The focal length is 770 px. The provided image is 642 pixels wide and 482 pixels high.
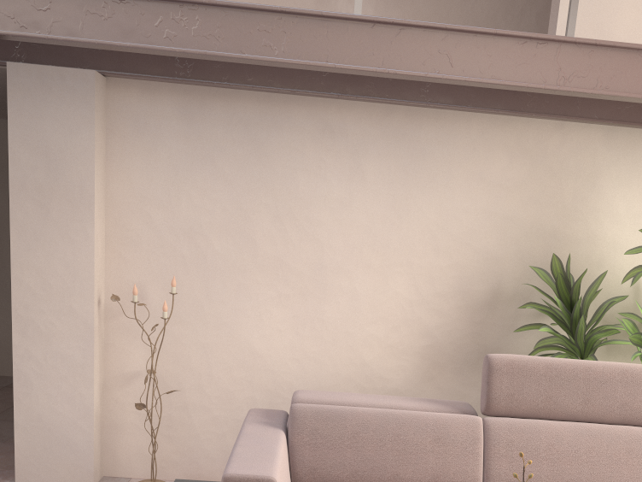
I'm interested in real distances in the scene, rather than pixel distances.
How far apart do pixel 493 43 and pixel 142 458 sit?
8.76 feet

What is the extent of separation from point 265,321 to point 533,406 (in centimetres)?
154

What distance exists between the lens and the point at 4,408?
5.41 m

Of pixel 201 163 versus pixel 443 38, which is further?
pixel 201 163

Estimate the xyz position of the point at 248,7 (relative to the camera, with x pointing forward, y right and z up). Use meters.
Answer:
(3.34, -0.28, 0.89)

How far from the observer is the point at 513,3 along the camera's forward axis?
5.88 metres

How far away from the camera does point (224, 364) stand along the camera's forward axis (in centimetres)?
409

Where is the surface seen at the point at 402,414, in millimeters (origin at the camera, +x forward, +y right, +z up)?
(3107, 333, -703)

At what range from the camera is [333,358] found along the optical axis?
409 centimetres

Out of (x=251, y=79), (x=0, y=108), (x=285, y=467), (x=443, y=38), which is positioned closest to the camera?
(x=285, y=467)

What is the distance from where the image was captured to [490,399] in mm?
3140

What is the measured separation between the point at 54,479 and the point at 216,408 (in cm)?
90

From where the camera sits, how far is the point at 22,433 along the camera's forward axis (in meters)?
3.91

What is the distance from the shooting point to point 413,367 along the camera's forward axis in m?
4.09

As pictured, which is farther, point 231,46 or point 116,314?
point 116,314

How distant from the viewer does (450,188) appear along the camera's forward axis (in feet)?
13.4

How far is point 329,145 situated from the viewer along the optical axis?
4079 millimetres

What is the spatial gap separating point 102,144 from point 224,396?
54.1 inches

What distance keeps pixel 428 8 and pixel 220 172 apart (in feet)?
8.30

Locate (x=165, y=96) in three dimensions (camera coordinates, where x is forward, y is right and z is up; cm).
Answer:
(408, -75, 68)

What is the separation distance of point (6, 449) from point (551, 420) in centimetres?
314

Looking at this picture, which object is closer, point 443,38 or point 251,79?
point 443,38

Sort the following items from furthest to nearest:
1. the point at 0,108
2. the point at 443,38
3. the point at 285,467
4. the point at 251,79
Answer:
the point at 0,108
the point at 251,79
the point at 443,38
the point at 285,467
